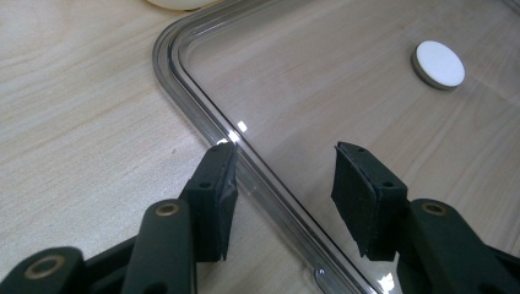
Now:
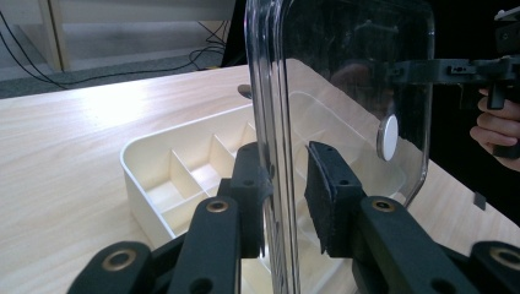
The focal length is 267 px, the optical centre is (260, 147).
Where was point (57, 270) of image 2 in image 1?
out of view
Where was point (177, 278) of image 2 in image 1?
on the gripper
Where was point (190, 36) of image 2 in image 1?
out of view
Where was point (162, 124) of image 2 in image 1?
out of view
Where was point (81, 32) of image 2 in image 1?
out of view
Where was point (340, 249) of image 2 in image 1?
on the gripper
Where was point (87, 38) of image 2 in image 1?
out of view
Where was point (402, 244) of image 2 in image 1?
on the gripper
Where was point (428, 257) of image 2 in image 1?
on the gripper
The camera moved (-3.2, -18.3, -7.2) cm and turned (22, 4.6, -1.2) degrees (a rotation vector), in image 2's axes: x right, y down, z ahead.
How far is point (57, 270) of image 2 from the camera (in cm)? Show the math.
In image 1: out of view, so can't triangulate
Estimated depth ≈ 22.3 cm
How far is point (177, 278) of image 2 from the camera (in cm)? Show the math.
In image 1: it moves with the camera, so can't triangulate
Estimated depth ≈ 5.0 cm
